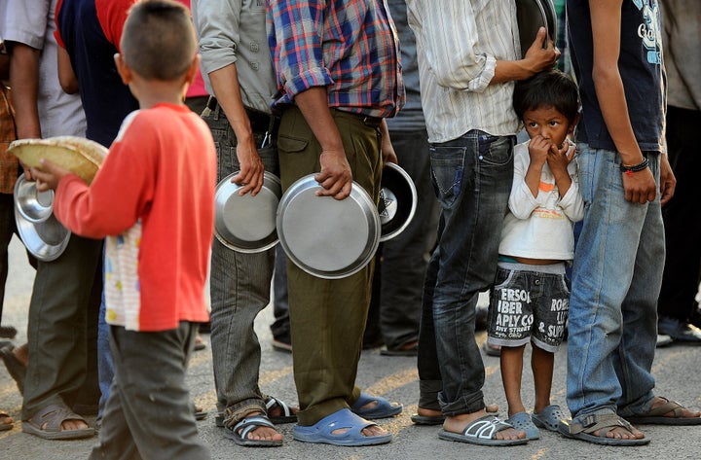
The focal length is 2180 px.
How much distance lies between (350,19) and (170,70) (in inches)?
87.1

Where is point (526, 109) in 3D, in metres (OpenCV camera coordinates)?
(0.65, -0.45, 8.02)

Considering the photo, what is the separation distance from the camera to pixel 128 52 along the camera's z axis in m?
5.79

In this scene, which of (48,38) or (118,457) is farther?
(48,38)

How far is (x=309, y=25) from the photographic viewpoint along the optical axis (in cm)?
773

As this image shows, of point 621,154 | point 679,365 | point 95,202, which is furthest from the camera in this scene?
point 679,365

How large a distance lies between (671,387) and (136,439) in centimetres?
430

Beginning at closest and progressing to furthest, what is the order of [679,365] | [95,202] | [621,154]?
[95,202] < [621,154] < [679,365]

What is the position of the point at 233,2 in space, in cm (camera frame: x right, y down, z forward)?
(-44, -85, 813)

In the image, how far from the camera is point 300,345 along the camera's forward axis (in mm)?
8305

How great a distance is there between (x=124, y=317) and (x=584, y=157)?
2.72m

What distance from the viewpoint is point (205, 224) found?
19.5 feet

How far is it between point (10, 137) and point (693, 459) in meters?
3.12

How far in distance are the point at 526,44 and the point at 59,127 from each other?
6.58 ft

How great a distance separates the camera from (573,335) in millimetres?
8219

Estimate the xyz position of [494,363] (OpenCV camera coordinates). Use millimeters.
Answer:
(701, 651, 10625)

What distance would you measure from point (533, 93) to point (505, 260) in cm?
68

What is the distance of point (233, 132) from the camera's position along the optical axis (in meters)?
8.31

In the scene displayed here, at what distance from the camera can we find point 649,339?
8570mm

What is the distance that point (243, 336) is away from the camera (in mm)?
8516

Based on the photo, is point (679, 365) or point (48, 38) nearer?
point (48, 38)

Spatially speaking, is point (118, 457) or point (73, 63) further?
point (73, 63)

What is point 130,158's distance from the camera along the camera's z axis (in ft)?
18.1
